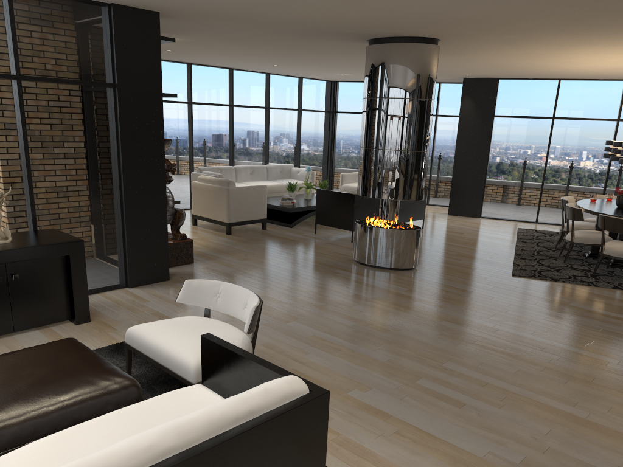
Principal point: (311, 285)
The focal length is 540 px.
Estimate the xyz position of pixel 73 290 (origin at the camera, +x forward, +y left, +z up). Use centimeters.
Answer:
(456, 202, -5)

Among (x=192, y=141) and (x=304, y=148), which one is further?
(x=304, y=148)

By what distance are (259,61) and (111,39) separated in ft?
15.3

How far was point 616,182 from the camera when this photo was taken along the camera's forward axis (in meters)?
10.2

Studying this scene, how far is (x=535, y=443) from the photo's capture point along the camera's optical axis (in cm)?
317

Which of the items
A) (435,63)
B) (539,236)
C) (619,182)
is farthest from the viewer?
(619,182)

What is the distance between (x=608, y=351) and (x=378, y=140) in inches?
136

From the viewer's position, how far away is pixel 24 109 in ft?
15.2

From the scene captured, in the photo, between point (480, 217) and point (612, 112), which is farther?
point (480, 217)

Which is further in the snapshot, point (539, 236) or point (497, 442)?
point (539, 236)

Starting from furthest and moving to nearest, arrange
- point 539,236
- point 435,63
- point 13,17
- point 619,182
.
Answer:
point 619,182 → point 539,236 → point 435,63 → point 13,17

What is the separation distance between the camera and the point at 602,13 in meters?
4.49

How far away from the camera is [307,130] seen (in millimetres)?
12658

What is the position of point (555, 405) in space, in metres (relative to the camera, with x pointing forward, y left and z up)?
(3.62, -1.64, -0.82)

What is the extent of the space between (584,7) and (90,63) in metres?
4.31

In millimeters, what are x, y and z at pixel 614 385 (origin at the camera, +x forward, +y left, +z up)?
(3948, -2229, -742)

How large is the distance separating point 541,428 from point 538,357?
117 cm

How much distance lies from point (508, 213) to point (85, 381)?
32.8ft

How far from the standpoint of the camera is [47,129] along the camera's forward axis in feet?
15.9

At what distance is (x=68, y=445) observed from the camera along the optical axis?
6.91ft

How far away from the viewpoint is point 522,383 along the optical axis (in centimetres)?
392

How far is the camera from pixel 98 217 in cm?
538

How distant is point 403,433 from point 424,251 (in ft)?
16.7
